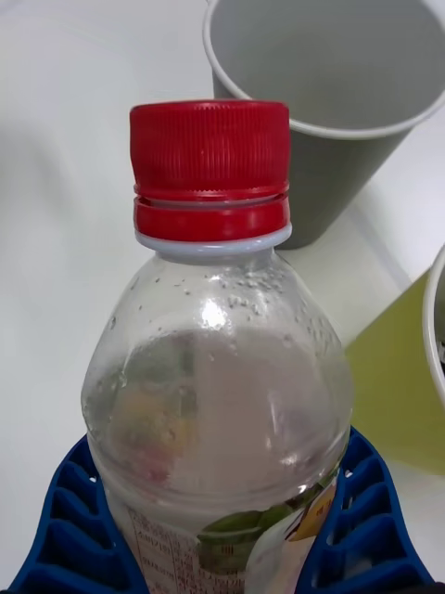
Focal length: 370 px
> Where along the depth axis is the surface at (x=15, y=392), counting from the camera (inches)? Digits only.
15.3
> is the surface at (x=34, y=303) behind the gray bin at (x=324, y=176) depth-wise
Yes
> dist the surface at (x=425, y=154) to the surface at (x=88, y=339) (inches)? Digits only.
21.1
